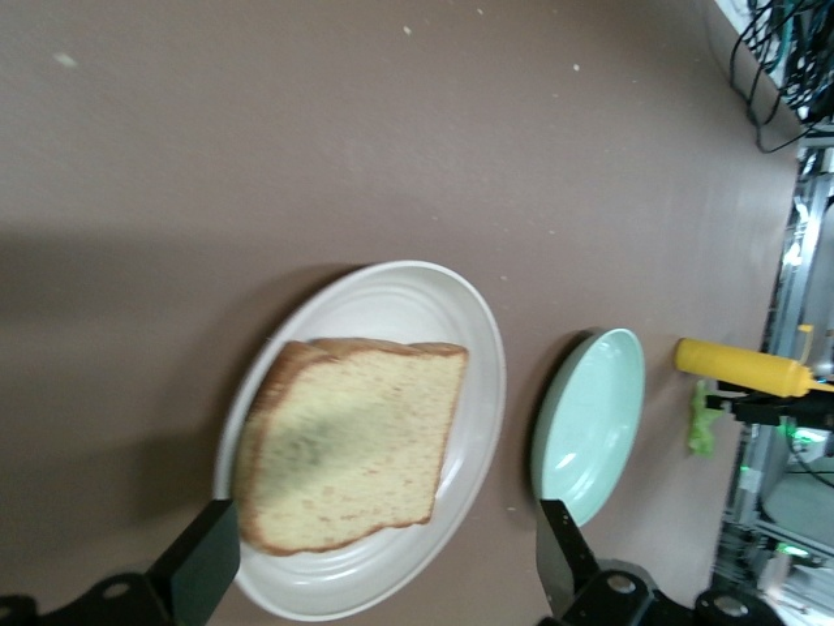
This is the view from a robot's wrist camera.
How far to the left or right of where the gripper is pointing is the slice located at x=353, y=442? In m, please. Roughly 0.025 m to the left for the slice located at x=353, y=442.
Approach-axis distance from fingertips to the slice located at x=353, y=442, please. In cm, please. Roughly 10.2 cm ahead of the tips.
